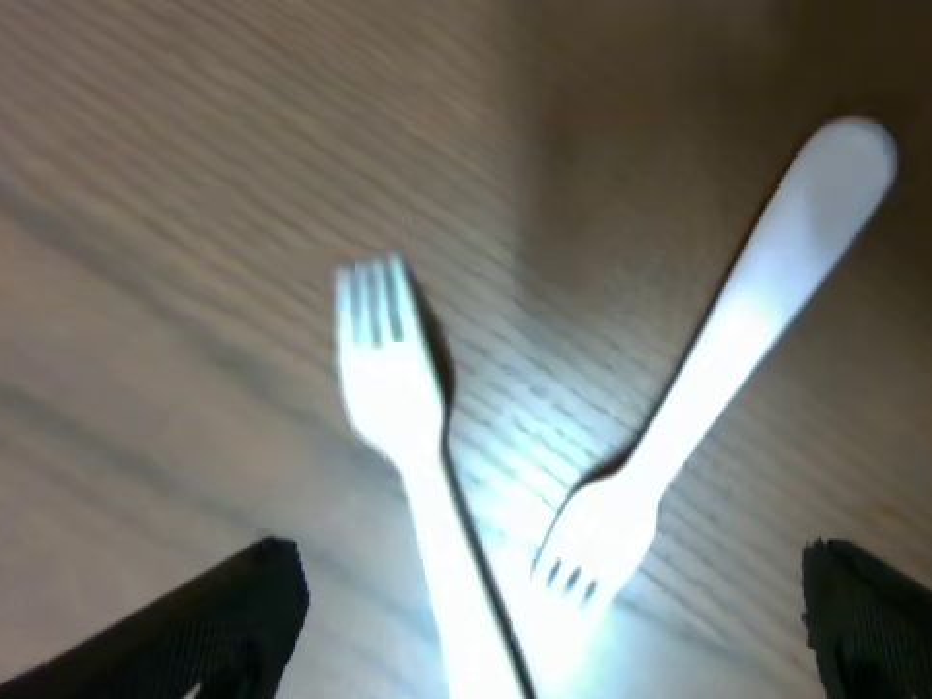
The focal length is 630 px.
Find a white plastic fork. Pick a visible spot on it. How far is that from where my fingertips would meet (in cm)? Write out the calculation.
Where the fingertips would meet: at (540, 574), depth ≈ 9.5 cm
White plastic fork: at (841, 173), depth ≈ 15.1 cm
Forward = object depth − fingertip depth = 15.1 − 9.5 = 5.6 cm
Right of the fingertips ≈ 7.2 cm
Down from the fingertips ≈ -7.6 cm
Straight-line distance = √(forward² + right² + down²) = √(5.6² + 7.2² + (-7.6)²) = 11.9 cm
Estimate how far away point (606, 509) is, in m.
0.177
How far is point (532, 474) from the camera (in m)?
0.183
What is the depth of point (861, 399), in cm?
16.5
